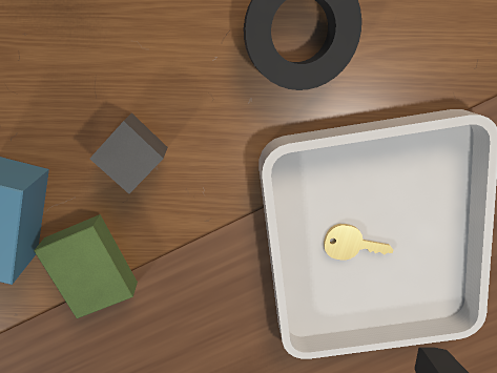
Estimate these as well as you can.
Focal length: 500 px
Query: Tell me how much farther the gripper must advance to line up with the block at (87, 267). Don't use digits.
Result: eighteen centimetres
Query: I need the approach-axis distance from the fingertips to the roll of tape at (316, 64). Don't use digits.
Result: nineteen centimetres
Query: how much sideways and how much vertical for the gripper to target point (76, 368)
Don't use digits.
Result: nine centimetres left and fifteen centimetres down
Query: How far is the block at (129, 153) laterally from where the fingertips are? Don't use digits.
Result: four centimetres left
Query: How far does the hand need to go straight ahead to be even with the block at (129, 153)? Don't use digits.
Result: eighteen centimetres
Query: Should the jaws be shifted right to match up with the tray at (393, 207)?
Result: yes
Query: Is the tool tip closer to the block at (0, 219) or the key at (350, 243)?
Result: the block
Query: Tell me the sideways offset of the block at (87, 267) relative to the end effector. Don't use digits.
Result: seven centimetres left
